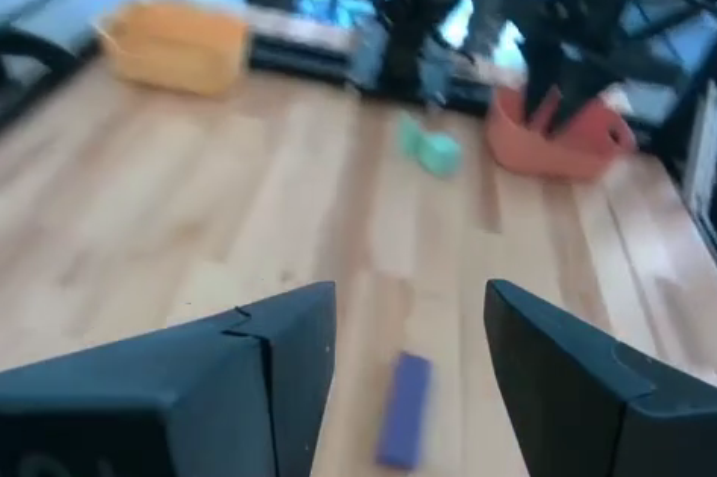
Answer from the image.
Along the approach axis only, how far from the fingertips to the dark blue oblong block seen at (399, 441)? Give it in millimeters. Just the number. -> 142
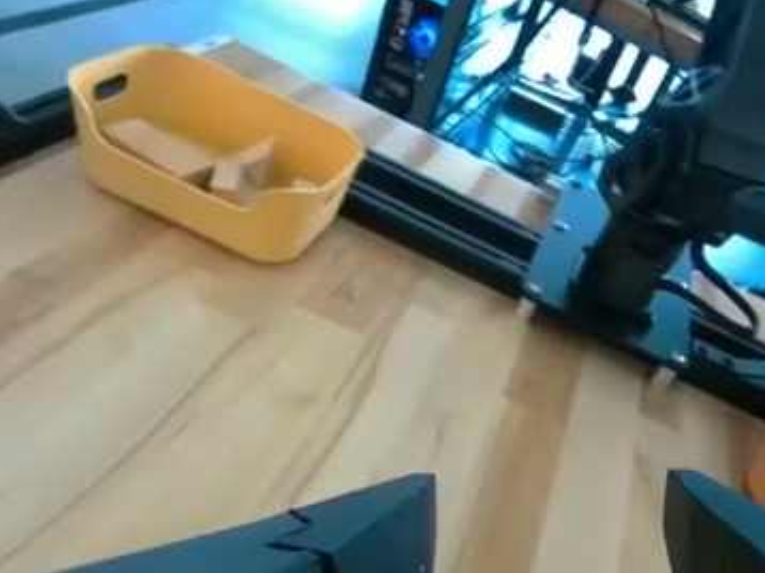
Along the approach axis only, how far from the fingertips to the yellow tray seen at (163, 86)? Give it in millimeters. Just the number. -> 380
